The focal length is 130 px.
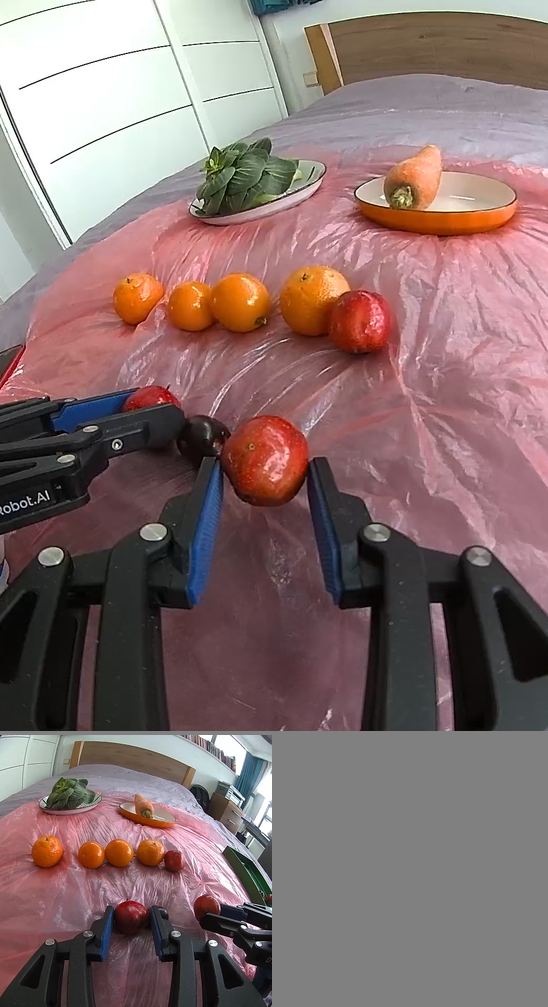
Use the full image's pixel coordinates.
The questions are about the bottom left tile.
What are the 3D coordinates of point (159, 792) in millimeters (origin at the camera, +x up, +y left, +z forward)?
(606, -188, 845)

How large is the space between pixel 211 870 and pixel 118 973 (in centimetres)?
22.9

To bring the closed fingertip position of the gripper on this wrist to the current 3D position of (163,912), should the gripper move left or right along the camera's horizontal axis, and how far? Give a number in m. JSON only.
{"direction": "right", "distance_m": 0.031}

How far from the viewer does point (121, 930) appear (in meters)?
0.108

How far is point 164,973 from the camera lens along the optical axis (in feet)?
0.290

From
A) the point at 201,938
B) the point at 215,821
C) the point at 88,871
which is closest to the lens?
the point at 201,938

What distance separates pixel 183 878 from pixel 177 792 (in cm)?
121.2

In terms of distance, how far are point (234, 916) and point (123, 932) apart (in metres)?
0.134

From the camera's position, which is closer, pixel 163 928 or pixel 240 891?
pixel 163 928

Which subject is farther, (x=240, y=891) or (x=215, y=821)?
(x=215, y=821)

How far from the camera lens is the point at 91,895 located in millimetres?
125

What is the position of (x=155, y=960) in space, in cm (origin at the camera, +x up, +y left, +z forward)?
(-8.1, -1.8, 9.7)

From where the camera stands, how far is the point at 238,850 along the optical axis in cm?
48.3

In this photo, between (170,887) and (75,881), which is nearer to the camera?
(75,881)

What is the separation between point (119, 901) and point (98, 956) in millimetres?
74

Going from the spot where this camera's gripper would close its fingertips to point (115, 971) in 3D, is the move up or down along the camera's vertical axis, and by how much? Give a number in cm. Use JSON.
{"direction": "down", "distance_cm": 4.2}

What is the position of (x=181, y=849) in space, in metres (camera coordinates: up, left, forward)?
(0.041, -0.088, 0.234)

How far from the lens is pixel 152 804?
1.400 feet

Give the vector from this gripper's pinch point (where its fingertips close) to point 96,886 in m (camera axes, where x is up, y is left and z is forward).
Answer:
(0.024, 0.038, 0.008)

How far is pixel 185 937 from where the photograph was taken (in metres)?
0.070

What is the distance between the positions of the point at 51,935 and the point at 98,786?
63.6 centimetres

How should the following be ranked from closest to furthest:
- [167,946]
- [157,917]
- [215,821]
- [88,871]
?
1. [167,946]
2. [157,917]
3. [88,871]
4. [215,821]

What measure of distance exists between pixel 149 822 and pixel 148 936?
0.864 ft

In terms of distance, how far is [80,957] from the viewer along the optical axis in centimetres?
5.3

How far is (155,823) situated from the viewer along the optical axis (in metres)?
0.304

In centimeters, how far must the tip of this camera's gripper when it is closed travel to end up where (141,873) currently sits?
6.6

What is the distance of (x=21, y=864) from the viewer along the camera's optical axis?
0.122 meters
